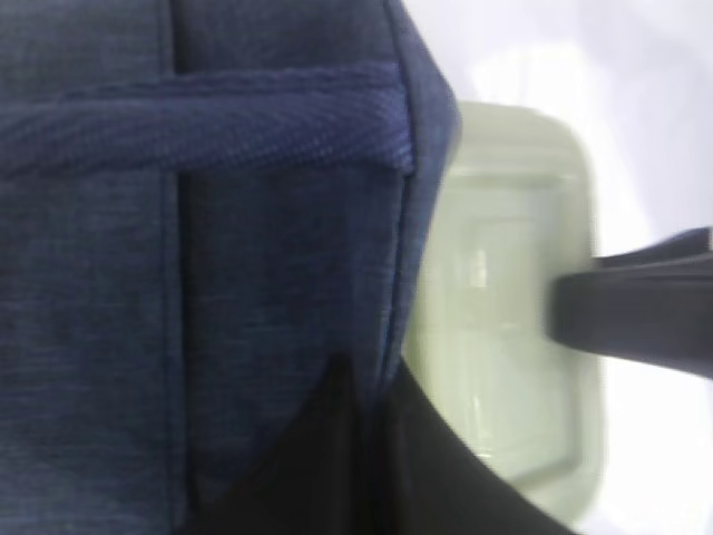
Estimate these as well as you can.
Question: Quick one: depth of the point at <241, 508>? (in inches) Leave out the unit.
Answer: 2.6

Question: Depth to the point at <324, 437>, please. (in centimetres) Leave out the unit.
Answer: 8.4

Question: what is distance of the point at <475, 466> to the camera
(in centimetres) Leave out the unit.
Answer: 7.7

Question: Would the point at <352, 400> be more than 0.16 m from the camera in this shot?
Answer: No.

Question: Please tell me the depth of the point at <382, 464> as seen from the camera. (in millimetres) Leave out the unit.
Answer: 82

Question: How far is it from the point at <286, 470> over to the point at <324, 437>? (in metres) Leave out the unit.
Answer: 0.010

